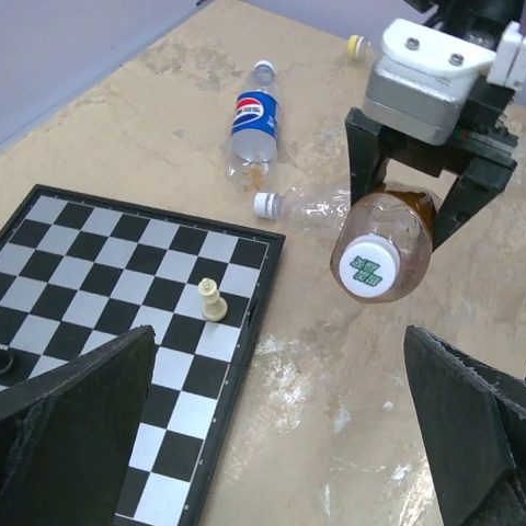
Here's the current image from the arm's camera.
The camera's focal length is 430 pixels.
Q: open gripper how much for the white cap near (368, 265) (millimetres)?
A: 29 mm.
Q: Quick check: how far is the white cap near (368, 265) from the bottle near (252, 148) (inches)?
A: 13.7 in.
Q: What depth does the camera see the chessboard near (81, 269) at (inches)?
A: 17.9 in.
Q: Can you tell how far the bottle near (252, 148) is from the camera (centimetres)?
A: 52.1 cm.
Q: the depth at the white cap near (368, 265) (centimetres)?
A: 21.8 cm.
